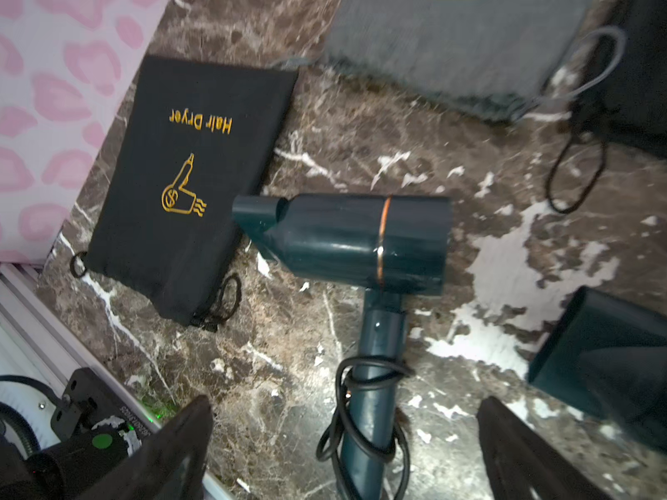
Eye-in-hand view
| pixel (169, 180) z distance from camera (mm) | 325 |
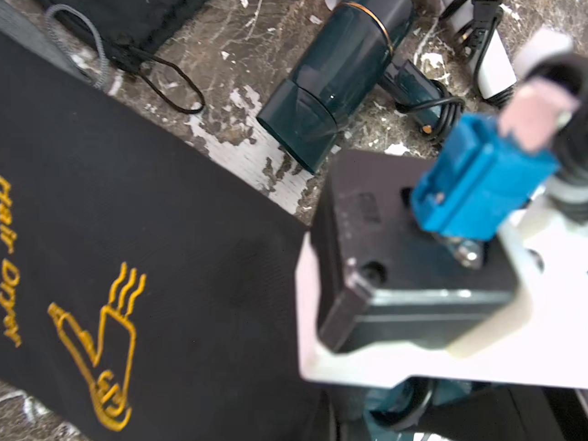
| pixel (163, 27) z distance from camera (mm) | 290 |
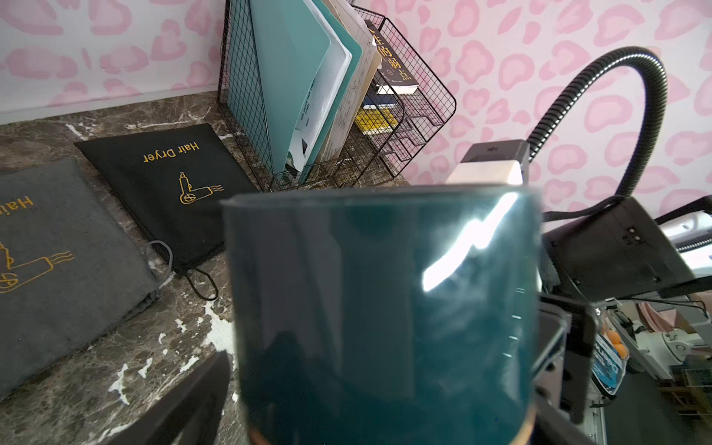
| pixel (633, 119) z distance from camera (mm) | 505 |
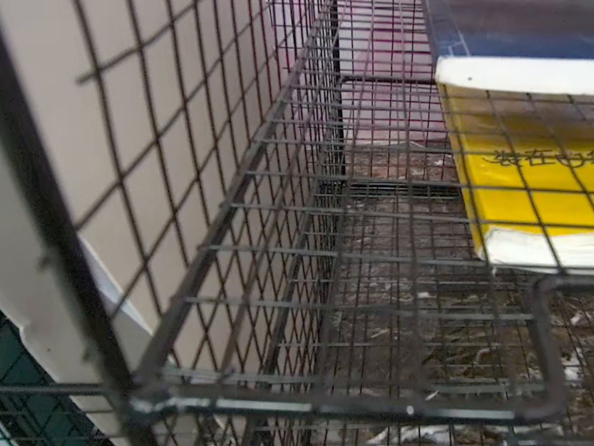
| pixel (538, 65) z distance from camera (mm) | 137 |
